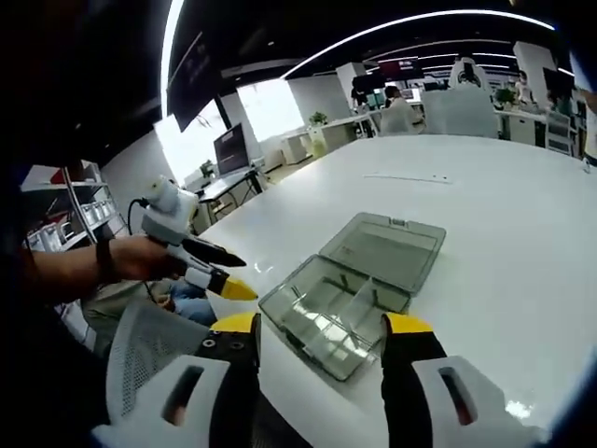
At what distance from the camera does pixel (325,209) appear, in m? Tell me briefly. About 0.523 meters from the camera.
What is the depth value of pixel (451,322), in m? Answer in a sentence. That's 0.171 meters.
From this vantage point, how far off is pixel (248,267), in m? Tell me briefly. Somewhere near 0.416 meters.
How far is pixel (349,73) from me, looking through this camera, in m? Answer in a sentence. I'd say 4.472 meters.
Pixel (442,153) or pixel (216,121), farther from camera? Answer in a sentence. Pixel (216,121) sits farther back.
